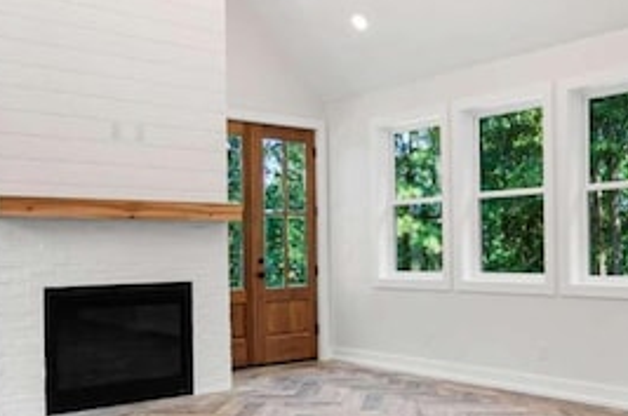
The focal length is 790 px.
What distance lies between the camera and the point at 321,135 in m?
8.28

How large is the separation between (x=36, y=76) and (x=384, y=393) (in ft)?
11.4

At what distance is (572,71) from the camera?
5926mm

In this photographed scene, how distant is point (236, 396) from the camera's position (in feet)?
20.5

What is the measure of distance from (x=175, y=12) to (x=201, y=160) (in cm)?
116

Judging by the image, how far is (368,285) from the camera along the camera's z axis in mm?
7777

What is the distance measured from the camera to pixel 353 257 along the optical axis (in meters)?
7.97

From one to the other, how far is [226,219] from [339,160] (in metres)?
2.09

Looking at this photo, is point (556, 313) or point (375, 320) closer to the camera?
point (556, 313)

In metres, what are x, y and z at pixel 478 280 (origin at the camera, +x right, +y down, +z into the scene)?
(1.42, 0.63, 6.71)

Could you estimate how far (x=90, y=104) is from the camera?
19.3 ft

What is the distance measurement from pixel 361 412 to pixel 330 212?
3.09 meters

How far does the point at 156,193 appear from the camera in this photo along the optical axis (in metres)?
6.17

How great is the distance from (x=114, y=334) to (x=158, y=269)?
0.61 metres

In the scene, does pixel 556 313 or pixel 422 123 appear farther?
pixel 422 123

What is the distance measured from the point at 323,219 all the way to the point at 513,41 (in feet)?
9.47

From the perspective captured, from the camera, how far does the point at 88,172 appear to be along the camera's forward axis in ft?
19.2

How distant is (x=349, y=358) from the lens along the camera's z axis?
7.98 meters

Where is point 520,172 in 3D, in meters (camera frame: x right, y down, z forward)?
(1.73, -0.29, 6.54)

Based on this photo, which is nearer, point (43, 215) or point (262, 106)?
point (43, 215)

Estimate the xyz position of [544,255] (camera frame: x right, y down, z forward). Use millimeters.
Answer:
(1838, 378, 6188)
